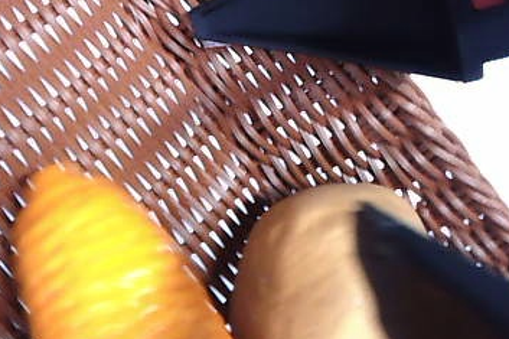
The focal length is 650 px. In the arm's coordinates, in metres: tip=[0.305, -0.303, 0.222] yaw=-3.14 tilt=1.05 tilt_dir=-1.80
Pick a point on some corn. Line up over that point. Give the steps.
Corn: pixel (130, 310)
Going straight down, the gripper lands at: (92, 309)
Gap right in the picture ≈ 0.010 m
Gap up in the picture ≈ 0.000 m
Picture right, in the arm's axes = (cos(yaw), sin(yaw)) = (cos(-3.14), sin(-3.14)) = (-1.000, -0.002)
Picture up, in the arm's axes = (-sin(yaw), cos(yaw)) = (0.002, -1.000)
Move = gap right × picture right + gap up × picture up = 0.010 × (-1.000, -0.002) + 0.000 × (0.002, -1.000) = (-0.010, 0.000) m
Target = tip + move = (0.305, -0.303) + (-0.010, 0.000) = (0.295, -0.303) m
Distance to move = √((-0.010)² + 0.000²) = 0.010 m
Already lined up (within 0.02 m)? 0.010 < 0.02, so yes
